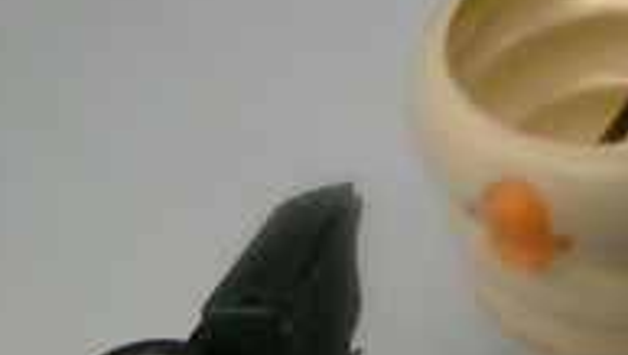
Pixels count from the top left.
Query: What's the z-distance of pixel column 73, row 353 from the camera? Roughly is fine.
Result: Roughly 29 cm from the viewpoint.
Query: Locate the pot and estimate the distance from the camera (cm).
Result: column 626, row 151, 13 cm
